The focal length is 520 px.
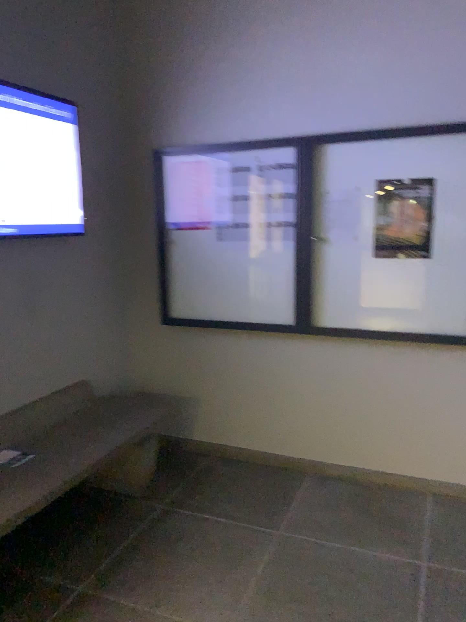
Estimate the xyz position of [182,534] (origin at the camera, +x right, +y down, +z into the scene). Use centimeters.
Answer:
(-25, 114, 256)

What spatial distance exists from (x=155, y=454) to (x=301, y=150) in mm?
1992

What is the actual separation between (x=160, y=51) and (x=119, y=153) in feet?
2.21

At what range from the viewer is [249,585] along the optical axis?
2209 mm

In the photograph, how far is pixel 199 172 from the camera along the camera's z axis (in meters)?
3.22

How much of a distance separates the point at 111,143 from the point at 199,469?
213cm

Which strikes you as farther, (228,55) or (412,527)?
(228,55)

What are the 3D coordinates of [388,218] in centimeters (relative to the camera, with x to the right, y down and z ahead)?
(85, -47, 281)

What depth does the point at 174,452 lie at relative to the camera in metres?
3.45

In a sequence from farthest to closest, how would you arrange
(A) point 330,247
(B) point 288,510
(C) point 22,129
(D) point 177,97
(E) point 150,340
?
(E) point 150,340, (D) point 177,97, (A) point 330,247, (B) point 288,510, (C) point 22,129

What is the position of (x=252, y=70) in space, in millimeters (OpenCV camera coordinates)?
(118, -1354, 2990)

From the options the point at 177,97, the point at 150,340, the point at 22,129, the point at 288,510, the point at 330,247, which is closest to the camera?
the point at 22,129

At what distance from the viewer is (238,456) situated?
337 centimetres

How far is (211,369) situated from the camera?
11.2 feet

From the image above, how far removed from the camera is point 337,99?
282 cm

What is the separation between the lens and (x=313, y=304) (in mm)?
3059

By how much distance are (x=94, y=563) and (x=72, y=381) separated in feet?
3.44

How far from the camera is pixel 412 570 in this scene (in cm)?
227

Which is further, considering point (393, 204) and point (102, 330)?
point (102, 330)

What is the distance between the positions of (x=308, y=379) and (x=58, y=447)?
4.83 feet

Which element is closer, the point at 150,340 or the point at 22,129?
the point at 22,129

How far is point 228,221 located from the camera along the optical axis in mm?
3193

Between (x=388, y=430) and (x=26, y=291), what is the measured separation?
7.03 ft
